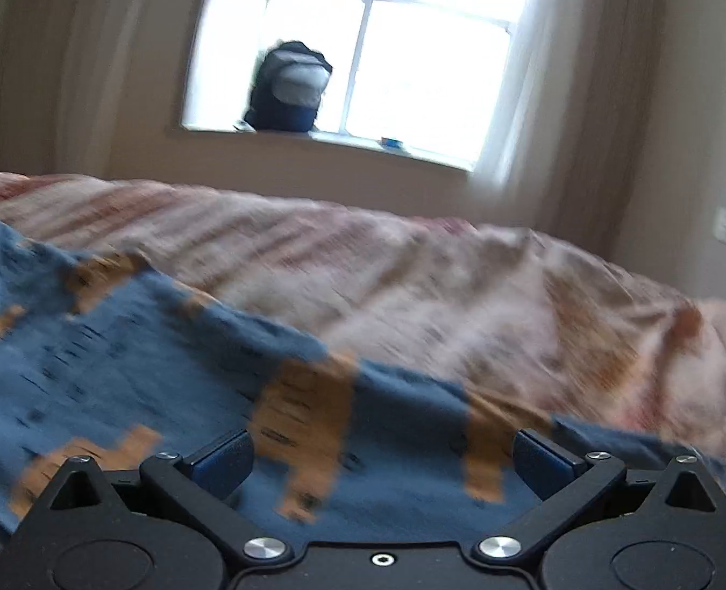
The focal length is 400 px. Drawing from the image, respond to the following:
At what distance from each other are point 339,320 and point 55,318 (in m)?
0.206

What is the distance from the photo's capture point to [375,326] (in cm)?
25.3

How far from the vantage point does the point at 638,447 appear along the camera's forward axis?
160 millimetres

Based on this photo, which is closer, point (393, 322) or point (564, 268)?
point (393, 322)

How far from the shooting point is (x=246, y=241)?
0.343 metres

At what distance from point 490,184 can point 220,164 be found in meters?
1.109

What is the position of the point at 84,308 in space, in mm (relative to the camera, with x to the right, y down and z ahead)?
(-194, 4, 230)

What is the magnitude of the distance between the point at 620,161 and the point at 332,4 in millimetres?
1749

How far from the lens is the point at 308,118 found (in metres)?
1.645

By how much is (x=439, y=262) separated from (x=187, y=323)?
0.219 meters

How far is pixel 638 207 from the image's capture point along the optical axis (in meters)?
1.197

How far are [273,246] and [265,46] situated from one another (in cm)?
218.7

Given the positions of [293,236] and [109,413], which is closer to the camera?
[109,413]

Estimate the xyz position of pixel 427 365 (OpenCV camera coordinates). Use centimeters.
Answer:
(3.6, 3.9, 22.0)

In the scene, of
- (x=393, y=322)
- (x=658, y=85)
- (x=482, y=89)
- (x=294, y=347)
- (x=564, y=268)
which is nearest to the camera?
(x=294, y=347)

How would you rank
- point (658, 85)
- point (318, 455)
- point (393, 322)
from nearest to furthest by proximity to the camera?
point (318, 455)
point (393, 322)
point (658, 85)

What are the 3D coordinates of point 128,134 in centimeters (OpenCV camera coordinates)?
(-107.5, -76.2, 150.3)

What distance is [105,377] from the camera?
18.7 centimetres

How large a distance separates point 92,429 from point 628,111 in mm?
1657

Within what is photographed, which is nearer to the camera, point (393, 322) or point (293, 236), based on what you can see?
point (393, 322)

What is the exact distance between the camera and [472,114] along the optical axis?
197.5 cm

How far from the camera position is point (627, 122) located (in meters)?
1.148

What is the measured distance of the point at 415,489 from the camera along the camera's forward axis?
14.6 cm
